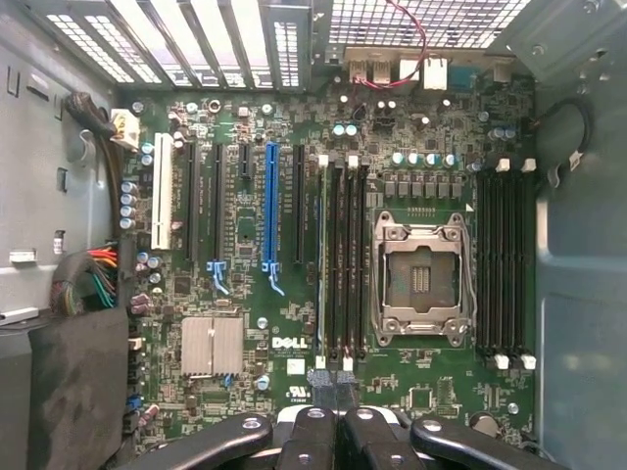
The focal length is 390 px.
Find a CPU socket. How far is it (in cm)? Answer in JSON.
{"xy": [421, 269], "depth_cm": 30.1}
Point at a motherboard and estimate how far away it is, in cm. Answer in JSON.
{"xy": [306, 225], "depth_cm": 30.2}
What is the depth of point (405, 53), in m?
0.277
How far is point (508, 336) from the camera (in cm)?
29.9
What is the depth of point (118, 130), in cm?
27.2
